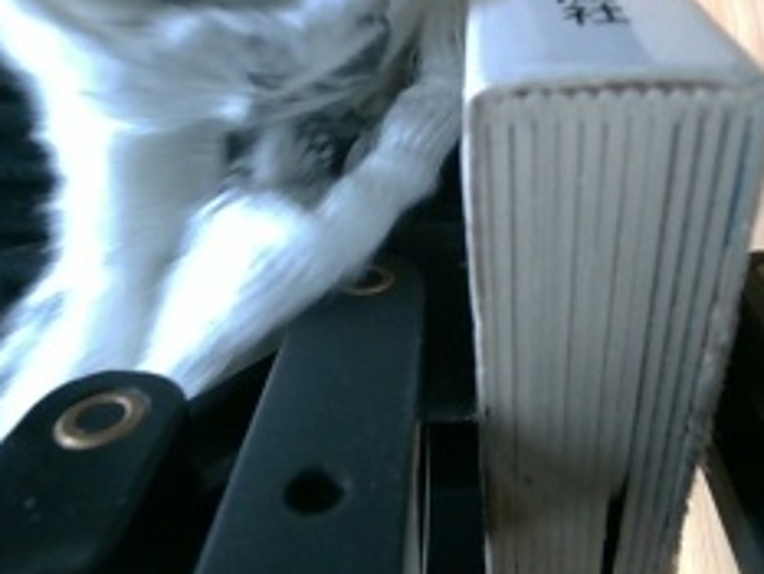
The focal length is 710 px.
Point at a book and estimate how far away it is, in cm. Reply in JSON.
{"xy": [621, 100], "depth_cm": 5.2}
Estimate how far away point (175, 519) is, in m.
0.060
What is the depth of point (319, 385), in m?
0.062
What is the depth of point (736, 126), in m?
0.053
